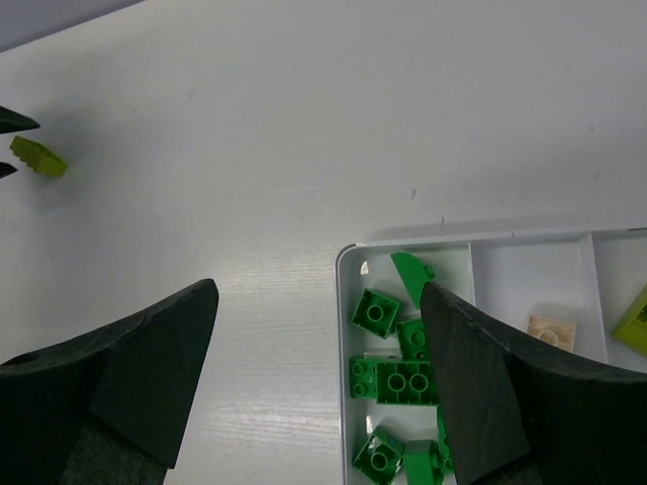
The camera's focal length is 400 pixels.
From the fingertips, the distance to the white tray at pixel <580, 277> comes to 24 cm.
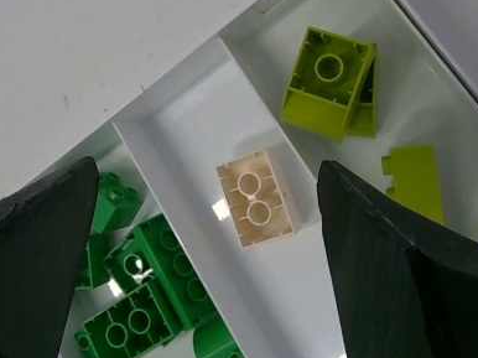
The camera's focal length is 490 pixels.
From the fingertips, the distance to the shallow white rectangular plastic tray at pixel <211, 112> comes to 15 cm.
